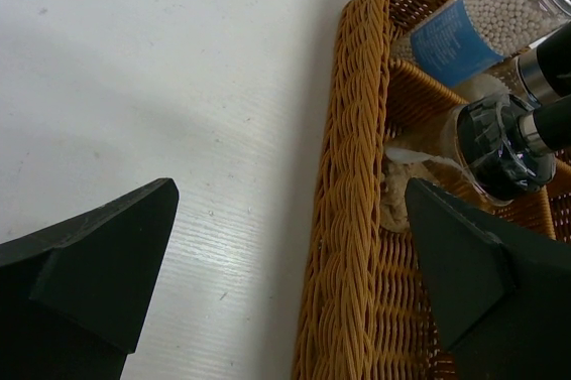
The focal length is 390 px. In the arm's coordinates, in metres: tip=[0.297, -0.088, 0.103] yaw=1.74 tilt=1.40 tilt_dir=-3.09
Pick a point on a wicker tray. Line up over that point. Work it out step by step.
Wicker tray: pixel (366, 327)
Going straight down, the gripper lands at: (203, 237)
Gap right in the picture ≈ 0.063 m
Gap up in the picture ≈ -0.045 m
Picture right, in the arm's axes = (cos(yaw), sin(yaw)) = (cos(1.74), sin(1.74)) = (-0.168, 0.986)
Picture up, in the arm's axes = (-sin(yaw), cos(yaw)) = (-0.986, -0.168)
Move = gap right * picture right + gap up * picture up = 0.063 * (-0.168, 0.986) + (-0.045) * (-0.986, -0.168) = (0.034, 0.070) m
Target = tip + move = (0.297, -0.088) + (0.034, 0.070) = (0.331, -0.018) m
Distance to move = sqrt(0.034^2 + 0.070^2) = 0.078 m
Lined up to begin with (within 0.02 m)? 0.078 >= 0.02, so no
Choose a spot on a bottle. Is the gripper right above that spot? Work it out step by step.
Bottle: pixel (487, 150)
Going straight down, the gripper lands at: (203, 237)
Gap right in the picture ≈ 0.106 m
Gap up in the picture ≈ 0.036 m
Picture right, in the arm's axes = (cos(yaw), sin(yaw)) = (cos(1.74), sin(1.74)) = (-0.168, 0.986)
Picture up, in the arm's axes = (-sin(yaw), cos(yaw)) = (-0.986, -0.168)
Move = gap right * picture right + gap up * picture up = 0.106 * (-0.168, 0.986) + 0.036 * (-0.986, -0.168) = (-0.053, 0.098) m
Target = tip + move = (0.297, -0.088) + (-0.053, 0.098) = (0.244, 0.010) m
Distance to move = sqrt((-0.053)^2 + 0.098^2) = 0.111 m
Lined up (within 0.02 m)? 0.111 >= 0.02, so no
